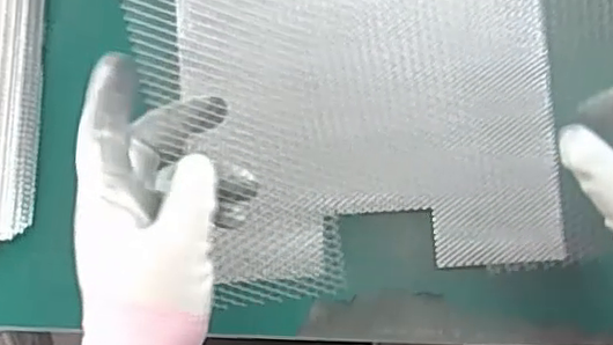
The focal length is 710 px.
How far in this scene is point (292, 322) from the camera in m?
0.466

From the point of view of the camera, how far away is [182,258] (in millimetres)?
352

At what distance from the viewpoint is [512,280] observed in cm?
46.1

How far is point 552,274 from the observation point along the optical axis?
0.457 metres

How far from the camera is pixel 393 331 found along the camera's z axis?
46.5 centimetres

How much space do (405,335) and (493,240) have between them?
0.289 ft

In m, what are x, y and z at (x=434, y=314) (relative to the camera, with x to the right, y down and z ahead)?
(0.087, 0.096, 0.460)

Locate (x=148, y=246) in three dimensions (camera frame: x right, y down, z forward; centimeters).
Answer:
(-7.2, 3.7, 35.1)

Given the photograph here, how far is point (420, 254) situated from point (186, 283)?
179 millimetres

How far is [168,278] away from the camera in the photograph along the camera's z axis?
1.143ft

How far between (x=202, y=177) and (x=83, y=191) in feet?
0.181

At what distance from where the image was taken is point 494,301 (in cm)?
46.1

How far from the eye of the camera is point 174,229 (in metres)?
0.356

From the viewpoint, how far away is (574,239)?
1.497 ft

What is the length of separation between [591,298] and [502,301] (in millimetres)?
61

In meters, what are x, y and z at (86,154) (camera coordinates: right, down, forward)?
(-0.102, -0.006, 0.367)
